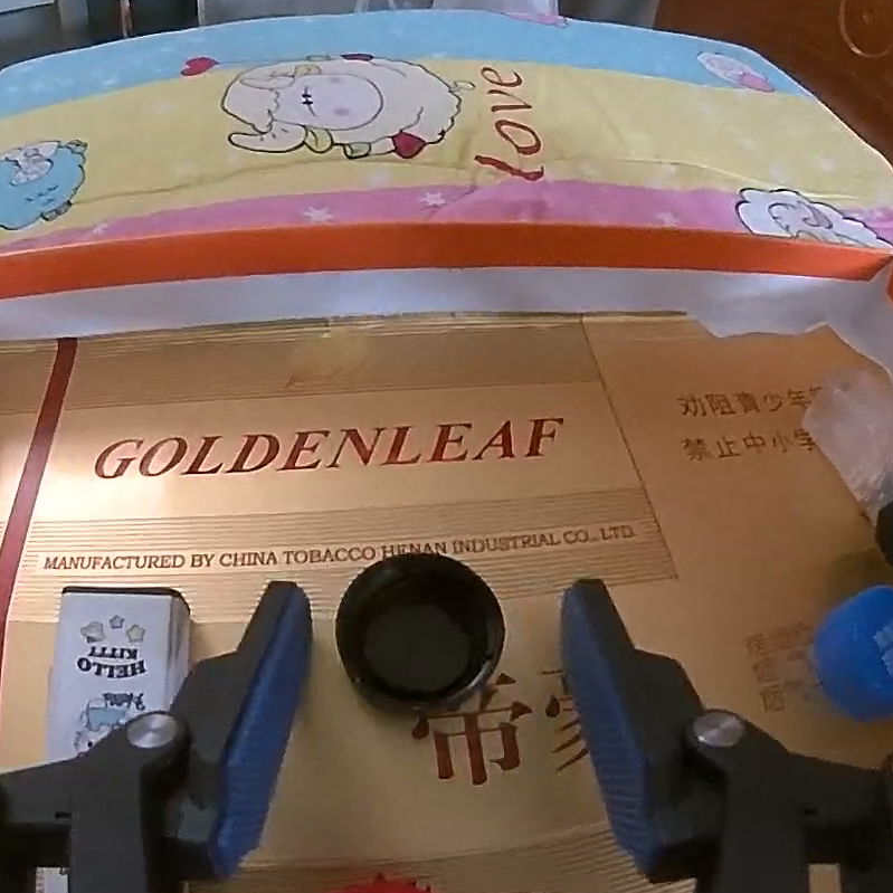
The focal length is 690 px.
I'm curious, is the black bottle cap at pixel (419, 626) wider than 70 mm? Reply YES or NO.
NO
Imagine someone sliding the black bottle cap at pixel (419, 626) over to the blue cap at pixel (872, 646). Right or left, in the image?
Right
